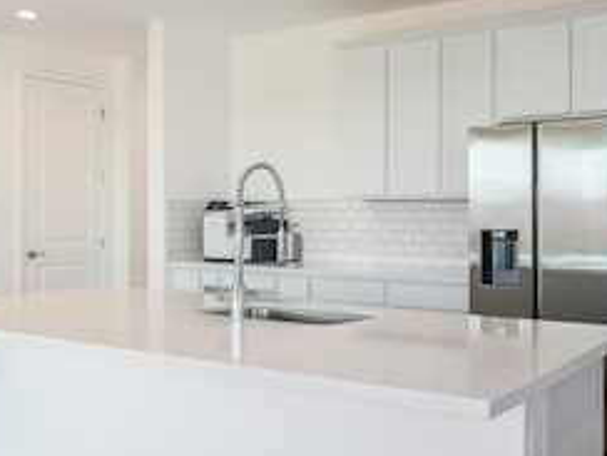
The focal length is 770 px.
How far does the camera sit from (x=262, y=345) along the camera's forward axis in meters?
2.19

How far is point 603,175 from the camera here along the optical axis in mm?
3548

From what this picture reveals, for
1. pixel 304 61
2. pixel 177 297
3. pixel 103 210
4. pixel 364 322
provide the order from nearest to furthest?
pixel 364 322
pixel 177 297
pixel 304 61
pixel 103 210

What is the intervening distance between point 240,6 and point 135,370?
3.07 meters

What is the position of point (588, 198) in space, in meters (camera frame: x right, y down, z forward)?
(1.39, -0.14, 3.60)

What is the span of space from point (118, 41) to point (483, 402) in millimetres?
5448

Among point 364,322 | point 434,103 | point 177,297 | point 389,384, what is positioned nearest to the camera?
point 389,384

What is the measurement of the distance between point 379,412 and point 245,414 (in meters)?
0.48

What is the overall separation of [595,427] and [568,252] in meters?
1.50

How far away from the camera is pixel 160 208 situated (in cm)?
560

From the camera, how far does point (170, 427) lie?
8.28ft

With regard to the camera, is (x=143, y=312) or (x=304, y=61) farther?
(x=304, y=61)

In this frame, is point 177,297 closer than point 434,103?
Yes

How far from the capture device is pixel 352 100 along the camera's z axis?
4960 mm

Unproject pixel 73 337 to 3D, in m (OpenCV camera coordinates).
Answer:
(-0.65, 0.31, 2.36)

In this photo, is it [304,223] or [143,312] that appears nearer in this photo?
[143,312]

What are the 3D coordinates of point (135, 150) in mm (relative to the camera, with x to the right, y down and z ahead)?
(-1459, -697, 7142)

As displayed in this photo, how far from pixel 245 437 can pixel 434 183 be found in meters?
2.62

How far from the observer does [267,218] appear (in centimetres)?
549

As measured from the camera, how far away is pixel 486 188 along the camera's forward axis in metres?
3.99

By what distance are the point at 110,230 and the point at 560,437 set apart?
221 inches

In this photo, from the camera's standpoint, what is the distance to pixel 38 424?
2.97 meters

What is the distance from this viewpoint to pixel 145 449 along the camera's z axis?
2.61 metres
